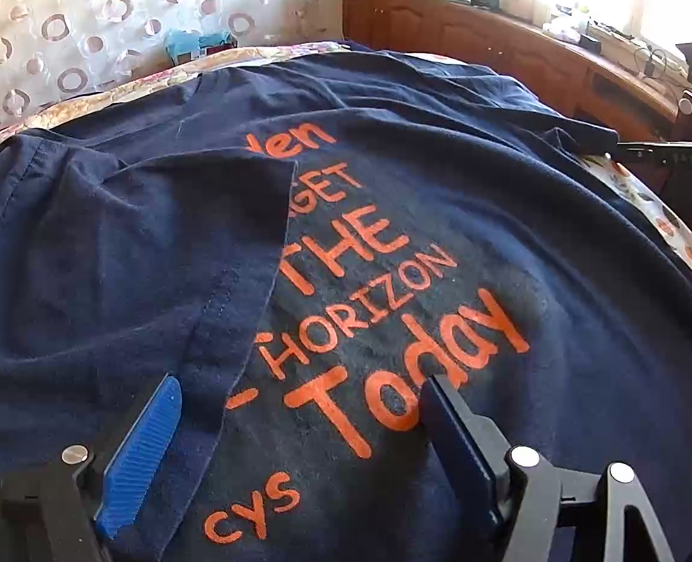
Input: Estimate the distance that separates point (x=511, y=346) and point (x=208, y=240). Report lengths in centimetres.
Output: 13.5 centimetres
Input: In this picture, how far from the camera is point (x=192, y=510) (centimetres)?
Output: 9.1 centimetres
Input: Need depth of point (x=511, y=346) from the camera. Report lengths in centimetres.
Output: 13.7 centimetres
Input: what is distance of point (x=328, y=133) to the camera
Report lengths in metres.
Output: 0.232 metres
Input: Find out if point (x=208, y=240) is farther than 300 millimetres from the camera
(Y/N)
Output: N
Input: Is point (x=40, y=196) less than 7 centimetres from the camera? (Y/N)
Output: N
